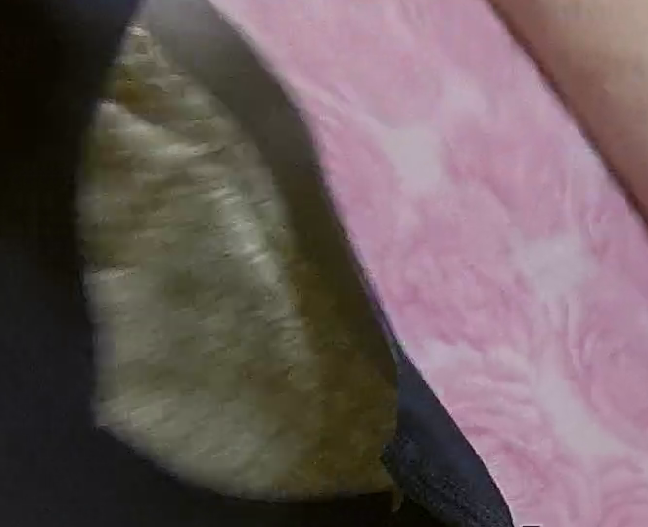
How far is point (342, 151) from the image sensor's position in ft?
1.604

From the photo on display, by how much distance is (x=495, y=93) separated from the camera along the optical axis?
585 mm

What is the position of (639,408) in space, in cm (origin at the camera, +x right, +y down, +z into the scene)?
(22.0, 10.0, 47.6)

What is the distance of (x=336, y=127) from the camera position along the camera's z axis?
1.628 feet

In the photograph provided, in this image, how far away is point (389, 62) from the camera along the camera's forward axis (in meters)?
0.552

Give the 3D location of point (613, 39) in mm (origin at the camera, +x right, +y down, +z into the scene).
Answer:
(235, -198, 575)

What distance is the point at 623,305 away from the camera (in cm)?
52.2

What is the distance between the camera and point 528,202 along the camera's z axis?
53.4 cm

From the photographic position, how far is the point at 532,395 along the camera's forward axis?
17.63 inches

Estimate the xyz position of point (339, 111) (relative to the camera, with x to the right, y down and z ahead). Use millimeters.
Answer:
(8, -105, 505)

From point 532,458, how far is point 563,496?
3.1 cm

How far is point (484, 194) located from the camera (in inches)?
20.49

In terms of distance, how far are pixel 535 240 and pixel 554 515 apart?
20.3cm

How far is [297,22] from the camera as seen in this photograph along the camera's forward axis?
21.11 inches
